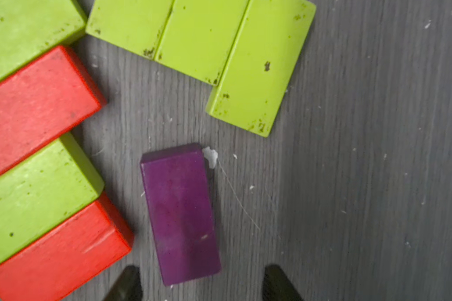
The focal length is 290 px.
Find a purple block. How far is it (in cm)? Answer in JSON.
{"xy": [174, 173], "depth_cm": 13.2}
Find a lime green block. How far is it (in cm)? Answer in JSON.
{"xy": [25, 16], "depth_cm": 11.5}
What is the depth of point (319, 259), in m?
0.16
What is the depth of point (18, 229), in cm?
12.7
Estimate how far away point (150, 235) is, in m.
0.15
